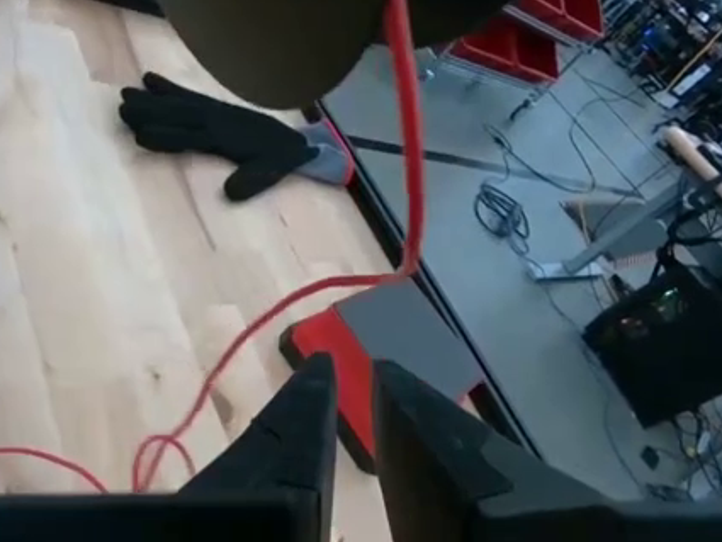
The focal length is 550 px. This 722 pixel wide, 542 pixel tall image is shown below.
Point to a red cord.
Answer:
(413, 167)

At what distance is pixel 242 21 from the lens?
8.3 centimetres

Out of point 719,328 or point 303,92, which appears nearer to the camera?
point 303,92

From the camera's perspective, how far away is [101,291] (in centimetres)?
31.4

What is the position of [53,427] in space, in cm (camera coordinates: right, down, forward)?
(-15.1, 7.7, 25.3)

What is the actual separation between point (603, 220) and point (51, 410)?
3.53m

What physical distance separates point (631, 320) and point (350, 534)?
229.0cm

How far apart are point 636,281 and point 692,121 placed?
2.69m

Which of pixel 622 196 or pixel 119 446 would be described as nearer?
pixel 119 446

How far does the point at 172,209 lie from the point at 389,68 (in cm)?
287.4

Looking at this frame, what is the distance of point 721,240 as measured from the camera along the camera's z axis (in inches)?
89.35

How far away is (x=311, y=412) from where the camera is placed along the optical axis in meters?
0.08

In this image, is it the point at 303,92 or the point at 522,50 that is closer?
the point at 303,92

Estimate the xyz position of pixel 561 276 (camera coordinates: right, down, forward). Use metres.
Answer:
(0.918, 0.026, 2.652)

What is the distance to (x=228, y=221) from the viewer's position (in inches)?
16.54

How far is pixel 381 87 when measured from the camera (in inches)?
111.75

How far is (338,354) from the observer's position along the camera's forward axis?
34.9 centimetres

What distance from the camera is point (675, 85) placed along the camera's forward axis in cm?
508.3
